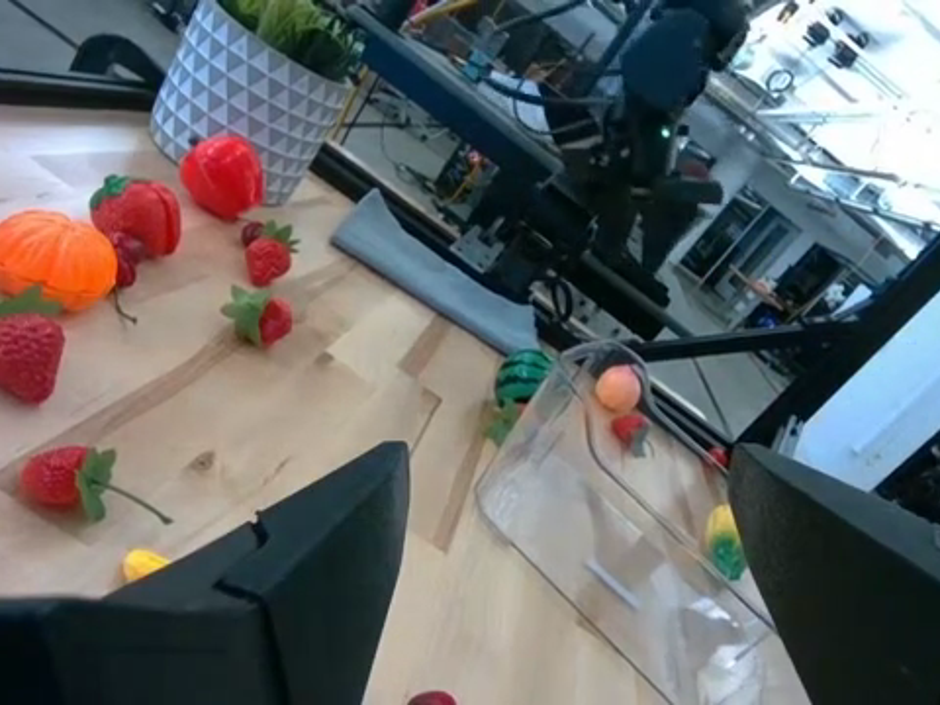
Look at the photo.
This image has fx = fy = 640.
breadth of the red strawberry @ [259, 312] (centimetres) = 3.2
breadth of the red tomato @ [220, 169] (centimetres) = 5.0
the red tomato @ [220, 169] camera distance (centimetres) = 40.4
